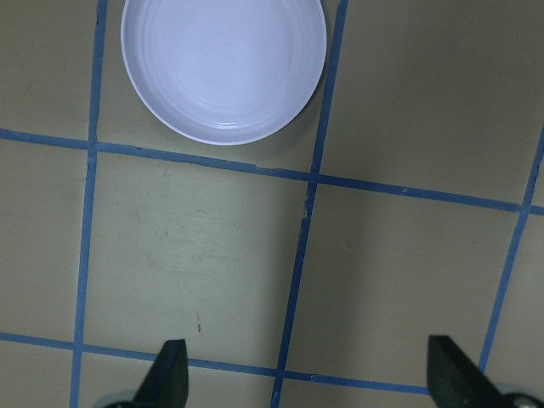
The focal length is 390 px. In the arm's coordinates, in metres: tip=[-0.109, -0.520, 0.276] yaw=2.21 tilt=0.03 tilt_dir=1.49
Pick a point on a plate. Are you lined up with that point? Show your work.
Plate: at (225, 70)
Where the gripper would land: (281, 222)
Gap right in the image ≈ -0.057 m
Gap up in the image ≈ 0.165 m
Image right, in the arm's axes = (cos(yaw), sin(yaw)) = (cos(2.21), sin(2.21)) = (-0.597, 0.803)
Image up, in the arm's axes = (-sin(yaw), cos(yaw)) = (-0.803, -0.597)
Move = gap right × image right + gap up × image up = -0.057 × (-0.597, 0.803) + 0.165 × (-0.803, -0.597) = (-0.098, -0.144) m
New position = tip + move = (-0.109, -0.520) + (-0.098, -0.144) = (-0.207, -0.664) m
Length of the move = √((-0.098)² + (-0.144)²) = 0.174 m
Lined up (within 0.02 m)? 0.174 ≥ 0.02, so no
